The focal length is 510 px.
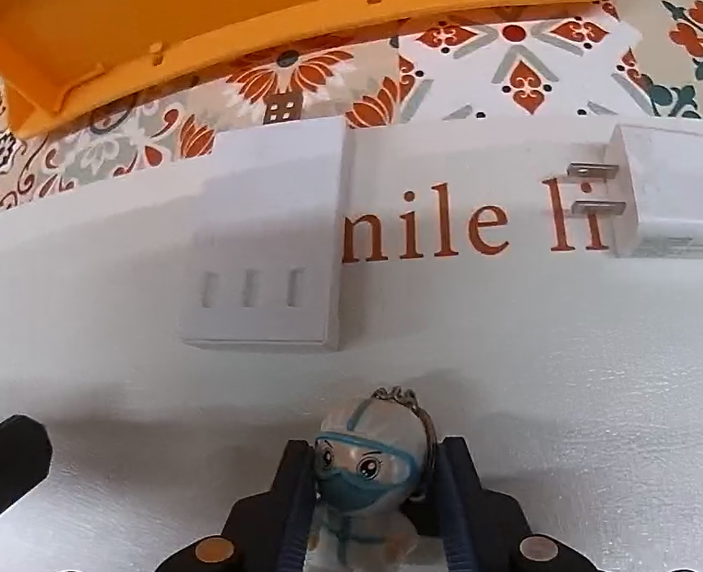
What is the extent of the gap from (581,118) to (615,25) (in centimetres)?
5.6

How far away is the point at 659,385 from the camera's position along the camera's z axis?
0.12 metres

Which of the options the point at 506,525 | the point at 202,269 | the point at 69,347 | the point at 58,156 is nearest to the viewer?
the point at 506,525

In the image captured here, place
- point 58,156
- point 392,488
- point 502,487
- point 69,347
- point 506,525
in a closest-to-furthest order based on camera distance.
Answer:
point 506,525
point 392,488
point 502,487
point 69,347
point 58,156

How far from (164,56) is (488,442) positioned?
0.641ft

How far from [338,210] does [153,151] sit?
100mm

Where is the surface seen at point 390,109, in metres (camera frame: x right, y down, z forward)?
(0.013, -0.063, 0.172)

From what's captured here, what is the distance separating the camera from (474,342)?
0.14 m

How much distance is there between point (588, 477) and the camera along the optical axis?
121 millimetres

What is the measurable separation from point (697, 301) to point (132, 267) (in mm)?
195

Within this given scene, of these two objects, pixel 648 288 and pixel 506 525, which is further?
pixel 648 288

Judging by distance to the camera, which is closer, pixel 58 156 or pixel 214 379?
pixel 214 379

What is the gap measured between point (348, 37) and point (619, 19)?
112 millimetres

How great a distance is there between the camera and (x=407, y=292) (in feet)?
0.49

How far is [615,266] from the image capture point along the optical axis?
0.449ft

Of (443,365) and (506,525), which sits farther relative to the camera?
(443,365)

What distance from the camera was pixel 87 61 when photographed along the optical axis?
19.1cm

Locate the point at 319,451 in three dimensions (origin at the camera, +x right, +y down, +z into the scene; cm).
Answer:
(-0.7, 3.7, 11.0)

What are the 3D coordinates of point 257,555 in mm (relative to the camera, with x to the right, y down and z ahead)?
(-17, 46, 77)

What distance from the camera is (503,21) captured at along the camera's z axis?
17.5 centimetres

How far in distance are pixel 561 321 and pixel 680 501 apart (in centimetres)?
6.5

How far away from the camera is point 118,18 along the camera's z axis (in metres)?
0.17

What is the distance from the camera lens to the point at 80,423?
0.546ft
